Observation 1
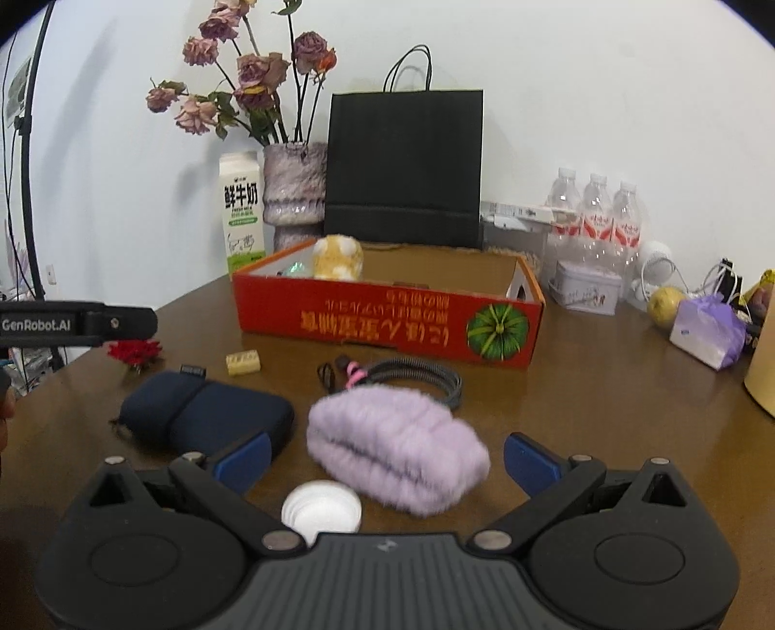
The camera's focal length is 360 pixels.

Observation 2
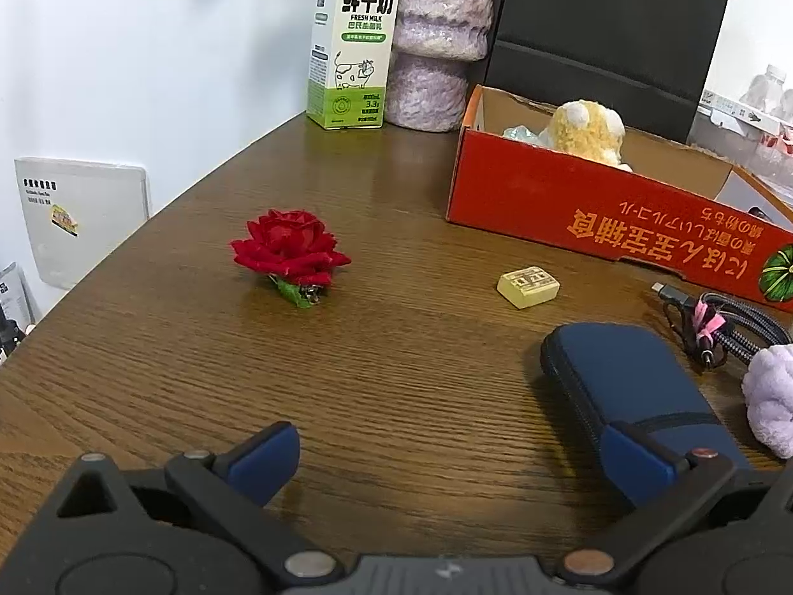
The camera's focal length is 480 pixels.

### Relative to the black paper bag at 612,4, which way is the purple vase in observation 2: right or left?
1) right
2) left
2

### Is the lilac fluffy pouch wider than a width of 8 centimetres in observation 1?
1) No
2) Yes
1

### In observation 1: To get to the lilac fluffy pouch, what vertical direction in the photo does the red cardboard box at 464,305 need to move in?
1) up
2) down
2

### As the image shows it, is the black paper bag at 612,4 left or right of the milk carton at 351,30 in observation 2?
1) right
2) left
1

